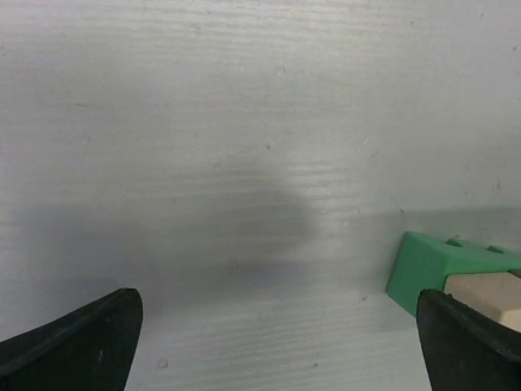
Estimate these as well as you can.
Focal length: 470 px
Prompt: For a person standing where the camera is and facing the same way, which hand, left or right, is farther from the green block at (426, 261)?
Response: Left.

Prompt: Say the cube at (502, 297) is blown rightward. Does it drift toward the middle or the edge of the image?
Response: The edge.

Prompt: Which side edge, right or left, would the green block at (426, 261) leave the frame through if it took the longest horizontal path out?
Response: Left.

